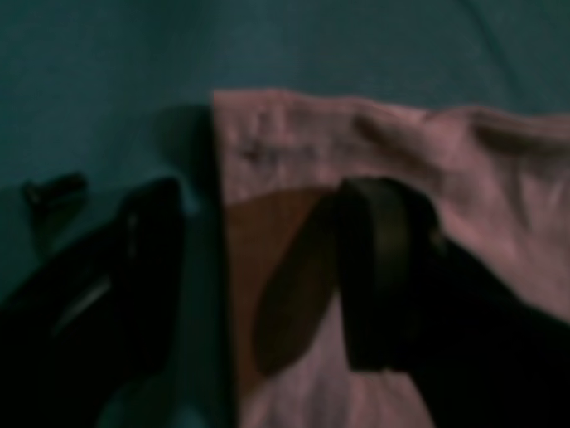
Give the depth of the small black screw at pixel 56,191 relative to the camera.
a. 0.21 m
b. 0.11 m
b

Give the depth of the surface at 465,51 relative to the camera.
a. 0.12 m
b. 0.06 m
a

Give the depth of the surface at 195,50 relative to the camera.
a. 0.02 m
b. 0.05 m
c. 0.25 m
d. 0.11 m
d

